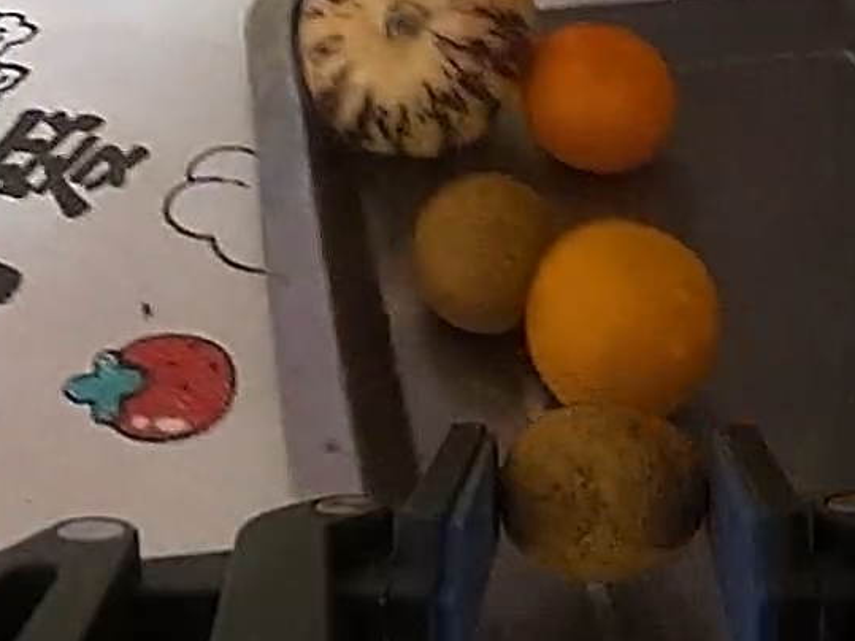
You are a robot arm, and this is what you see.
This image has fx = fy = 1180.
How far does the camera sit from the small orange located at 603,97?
It's 242 mm away.
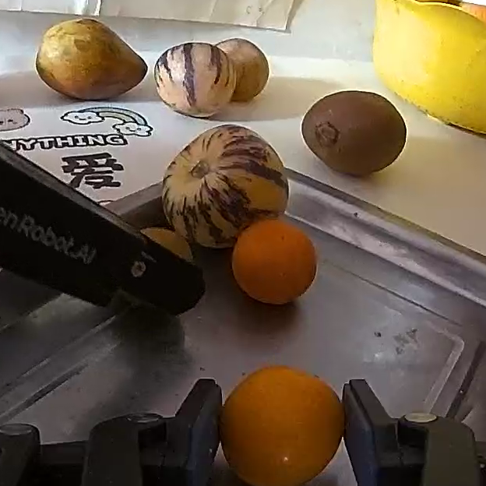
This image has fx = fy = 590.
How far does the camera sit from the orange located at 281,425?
It's 126 mm away.
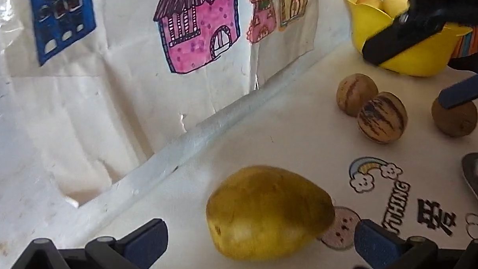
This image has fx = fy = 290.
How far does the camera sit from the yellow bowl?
It's 362 mm away.
